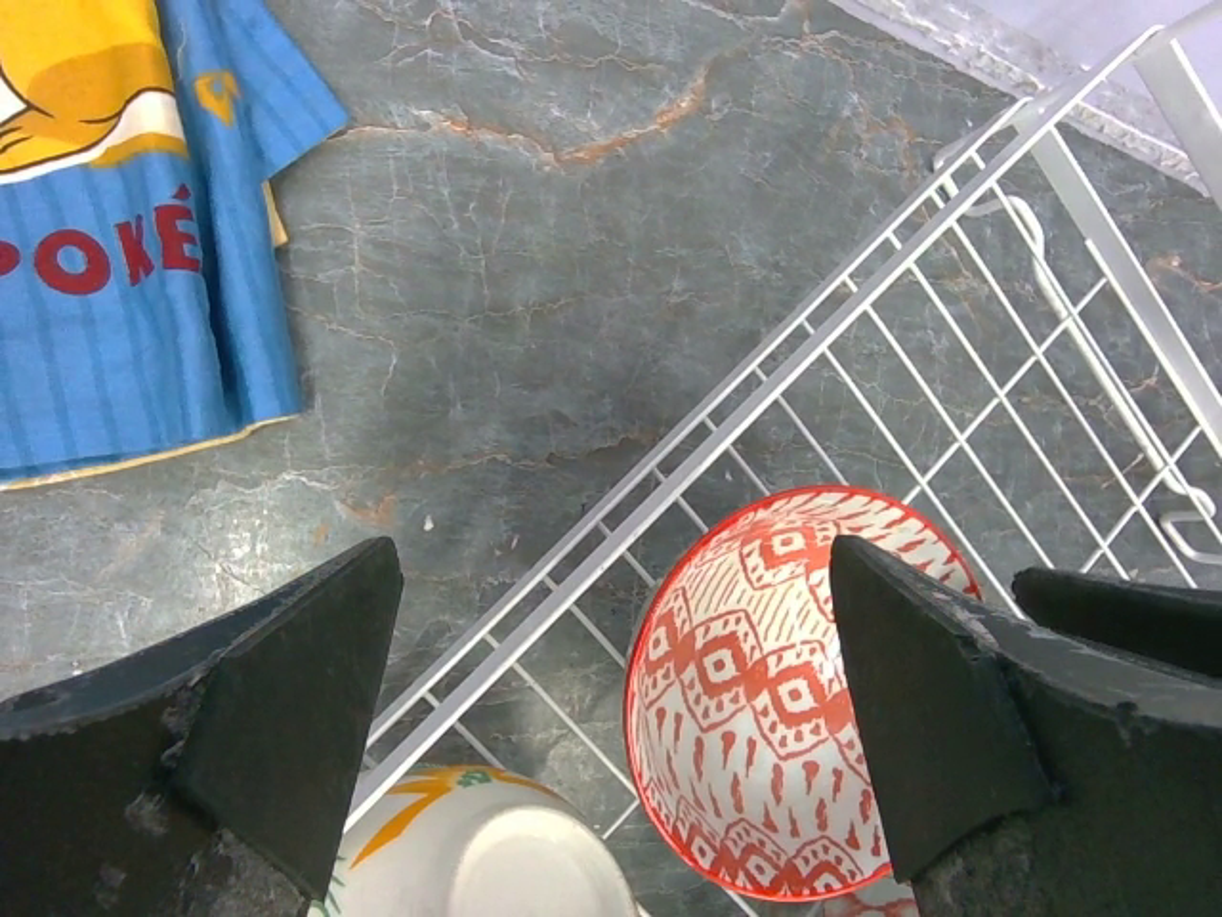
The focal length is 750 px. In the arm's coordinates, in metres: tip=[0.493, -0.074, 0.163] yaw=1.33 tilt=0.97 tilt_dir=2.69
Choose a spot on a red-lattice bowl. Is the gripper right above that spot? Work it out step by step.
Red-lattice bowl: pixel (739, 730)
Where the gripper would land: (506, 529)
Offset right in the picture ≈ 0.051 m
Offset up in the picture ≈ -0.054 m
Picture right, in the arm's axes = (cos(yaw), sin(yaw)) = (cos(1.33), sin(1.33)) = (0.238, 0.971)
Picture up, in the arm's axes = (-sin(yaw), cos(yaw)) = (-0.971, 0.238)
Move = offset right × picture right + offset up × picture up = 0.051 × (0.238, 0.971) + (-0.054) × (-0.971, 0.238) = (0.065, 0.037) m
Target = tip + move = (0.493, -0.074) + (0.065, 0.037) = (0.558, -0.037) m
Distance to move = √(0.065² + 0.037²) = 0.075 m
Lined up (within 0.02 m)? 0.075 ≥ 0.02, so no
